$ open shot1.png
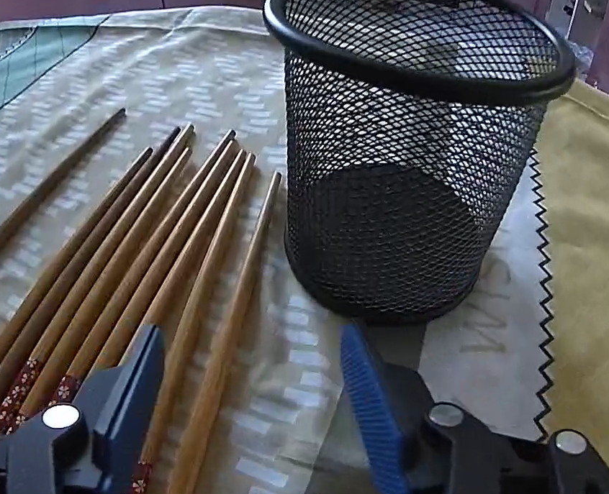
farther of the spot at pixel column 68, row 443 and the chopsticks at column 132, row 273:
The chopsticks at column 132, row 273.
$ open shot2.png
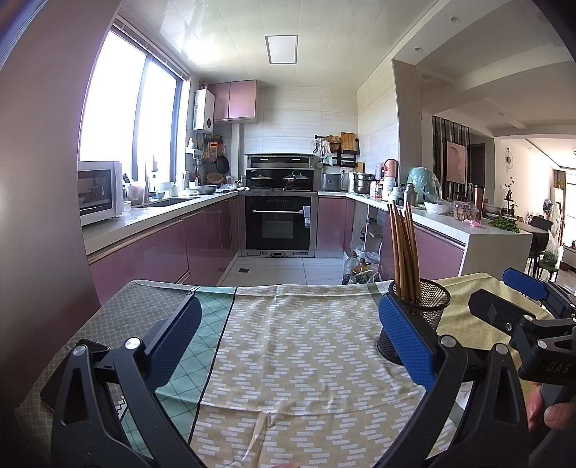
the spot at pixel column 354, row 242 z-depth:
2239 millimetres.
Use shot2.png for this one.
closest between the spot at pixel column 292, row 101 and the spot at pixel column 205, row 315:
The spot at pixel column 205, row 315.
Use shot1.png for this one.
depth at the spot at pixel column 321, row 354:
146 millimetres.
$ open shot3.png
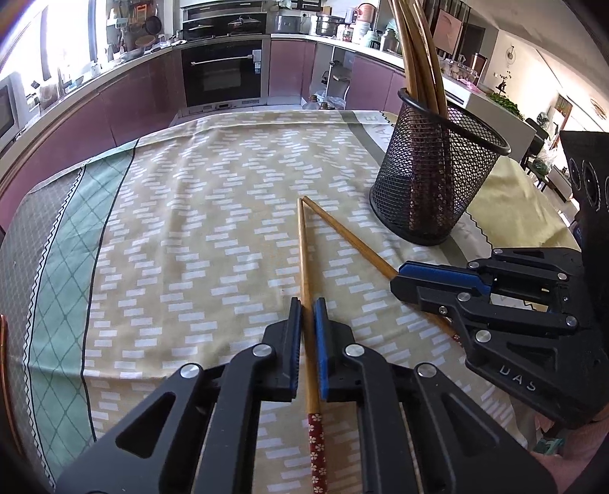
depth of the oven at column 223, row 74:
1658 millimetres.
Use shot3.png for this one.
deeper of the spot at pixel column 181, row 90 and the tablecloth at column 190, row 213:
The spot at pixel column 181, row 90.
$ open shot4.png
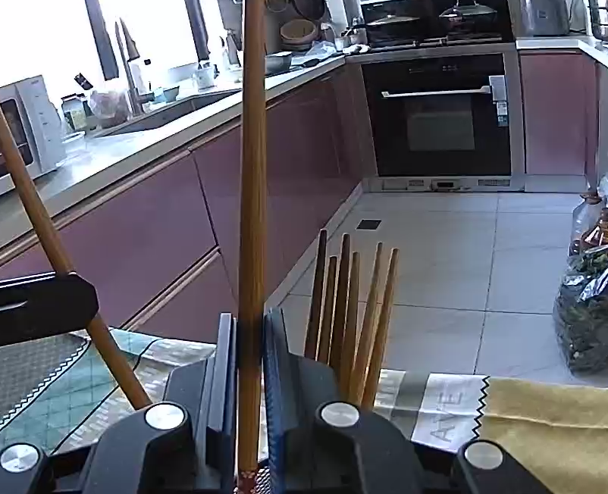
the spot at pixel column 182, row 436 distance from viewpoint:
77 millimetres.
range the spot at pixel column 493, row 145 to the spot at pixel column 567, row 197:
486 millimetres.
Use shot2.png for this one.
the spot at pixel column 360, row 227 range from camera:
2073 millimetres.
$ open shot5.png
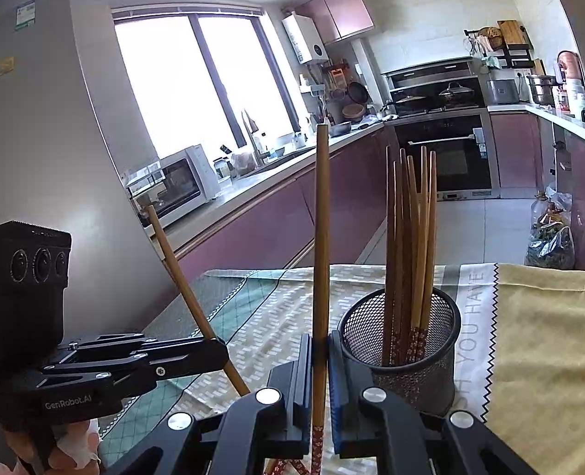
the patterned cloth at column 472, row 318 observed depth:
256 millimetres.
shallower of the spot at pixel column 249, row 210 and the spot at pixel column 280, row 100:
The spot at pixel column 249, row 210.
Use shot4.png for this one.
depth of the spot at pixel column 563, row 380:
1184 millimetres.
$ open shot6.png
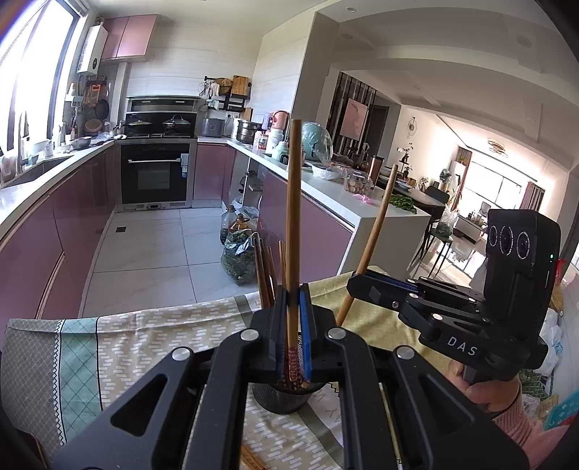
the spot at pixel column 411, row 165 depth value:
4615 millimetres.
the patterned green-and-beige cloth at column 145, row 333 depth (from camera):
278 millimetres.
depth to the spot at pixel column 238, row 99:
2386 millimetres.
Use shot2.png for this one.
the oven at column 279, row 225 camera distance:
2560 millimetres.
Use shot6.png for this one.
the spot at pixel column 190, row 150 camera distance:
1992 millimetres.
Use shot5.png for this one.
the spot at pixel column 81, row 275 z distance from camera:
530 millimetres.
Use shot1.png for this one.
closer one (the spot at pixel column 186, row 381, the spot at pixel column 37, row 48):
The spot at pixel column 186, row 381.
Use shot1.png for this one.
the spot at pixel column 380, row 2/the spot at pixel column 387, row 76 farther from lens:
The spot at pixel column 380, row 2.
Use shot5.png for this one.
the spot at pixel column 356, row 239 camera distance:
1729 millimetres.
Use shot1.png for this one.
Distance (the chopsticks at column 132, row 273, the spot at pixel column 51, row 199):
74 millimetres.
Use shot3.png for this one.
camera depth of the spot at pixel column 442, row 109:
134 millimetres.
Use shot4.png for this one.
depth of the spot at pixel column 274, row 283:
1759 millimetres.
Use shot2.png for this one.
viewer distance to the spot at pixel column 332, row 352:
272 millimetres.
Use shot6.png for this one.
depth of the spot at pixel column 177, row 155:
1951 millimetres.
